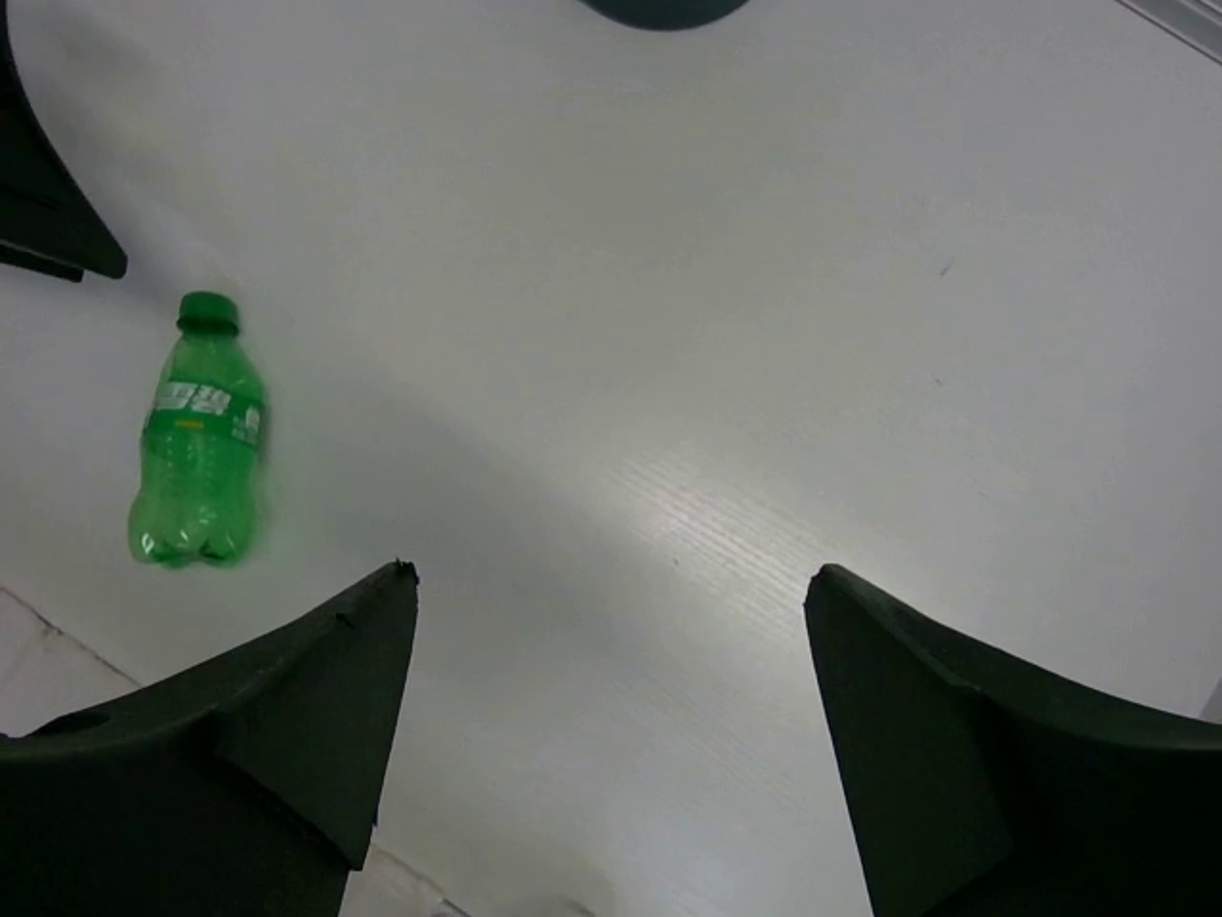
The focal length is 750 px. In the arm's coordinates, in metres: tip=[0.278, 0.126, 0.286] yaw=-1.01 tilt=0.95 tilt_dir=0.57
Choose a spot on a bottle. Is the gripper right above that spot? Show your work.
Bottle: pixel (193, 511)
Spot straight below the gripper: (620, 554)
Error right in the image ≈ -0.227 m
Error up in the image ≈ 0.024 m
Image right, in the arm's axes = (cos(yaw), sin(yaw)) = (cos(-1.01), sin(-1.01)) = (0.532, -0.847)
Image up, in the arm's axes = (-sin(yaw), cos(yaw)) = (0.847, 0.532)
Move = error right * image right + error up * image up = -0.227 * (0.532, -0.847) + 0.024 * (0.847, 0.532) = (-0.100, 0.205) m
New position = tip + move = (0.278, 0.126) + (-0.100, 0.205) = (0.178, 0.331) m
Length of the move = sqrt((-0.100)^2 + 0.205^2) = 0.228 m
Lined up (within 0.02 m)? 0.228 >= 0.02, so no
